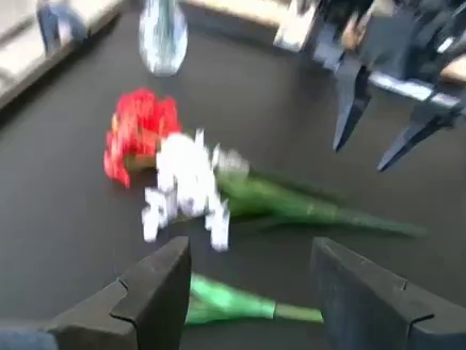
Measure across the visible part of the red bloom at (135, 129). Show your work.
Actual size: about 10.5 cm
Endpoints: (104, 163), (164, 99)
Size in the image = sqrt((164 - 104)^2 + (163 - 99)^2) = 88 px
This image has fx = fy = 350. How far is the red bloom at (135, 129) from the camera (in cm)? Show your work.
Distance = focal length * actual size / size in the image = 350 * 10.5 / 88 = 41.8 cm
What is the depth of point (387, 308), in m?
0.066
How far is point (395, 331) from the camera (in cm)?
6.4
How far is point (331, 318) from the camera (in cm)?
9.1
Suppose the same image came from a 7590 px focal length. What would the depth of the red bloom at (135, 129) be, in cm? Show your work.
Distance = focal length * actual size / size in the image = 7590 * 10.5 / 88 = 905.6 cm
